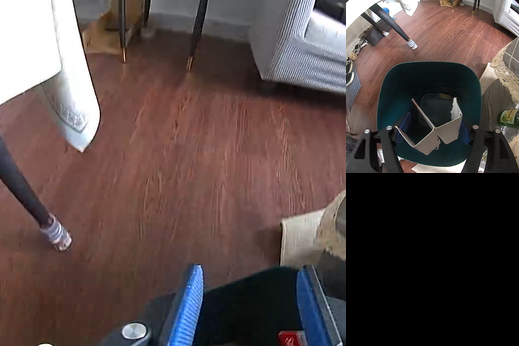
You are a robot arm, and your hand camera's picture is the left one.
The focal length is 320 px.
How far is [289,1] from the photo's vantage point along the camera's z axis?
0.855 metres

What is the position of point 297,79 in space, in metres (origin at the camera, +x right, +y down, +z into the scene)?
(0.446, -0.355, 1.067)

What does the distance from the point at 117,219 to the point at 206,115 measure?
50.5cm

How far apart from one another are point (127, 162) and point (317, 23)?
0.773 meters

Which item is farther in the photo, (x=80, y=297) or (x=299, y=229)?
(x=299, y=229)

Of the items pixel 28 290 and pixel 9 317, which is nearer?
pixel 9 317

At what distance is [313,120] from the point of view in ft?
3.605

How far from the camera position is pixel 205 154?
92.1 centimetres

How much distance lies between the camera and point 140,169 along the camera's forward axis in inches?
34.14

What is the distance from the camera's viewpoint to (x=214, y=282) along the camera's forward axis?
635mm

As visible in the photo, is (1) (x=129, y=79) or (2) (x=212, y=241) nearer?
(2) (x=212, y=241)

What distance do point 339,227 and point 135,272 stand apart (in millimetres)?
448

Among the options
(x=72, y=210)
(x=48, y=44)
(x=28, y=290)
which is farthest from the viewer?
(x=72, y=210)

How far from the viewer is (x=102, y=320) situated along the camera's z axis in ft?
1.868

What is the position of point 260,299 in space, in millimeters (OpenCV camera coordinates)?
(118, 178, 406)

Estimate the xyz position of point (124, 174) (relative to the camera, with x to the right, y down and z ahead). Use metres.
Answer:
(-0.131, 0.004, 0.850)

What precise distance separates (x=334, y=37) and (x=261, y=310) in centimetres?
93.6

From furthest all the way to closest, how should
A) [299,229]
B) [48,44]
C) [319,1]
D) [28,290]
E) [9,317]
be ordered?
[319,1]
[299,229]
[28,290]
[9,317]
[48,44]

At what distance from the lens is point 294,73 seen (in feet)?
3.442

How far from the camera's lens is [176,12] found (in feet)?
5.182

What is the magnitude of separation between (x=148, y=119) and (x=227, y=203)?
411mm

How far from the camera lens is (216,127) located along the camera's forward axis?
1020 millimetres

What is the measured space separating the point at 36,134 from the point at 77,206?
35.2 centimetres
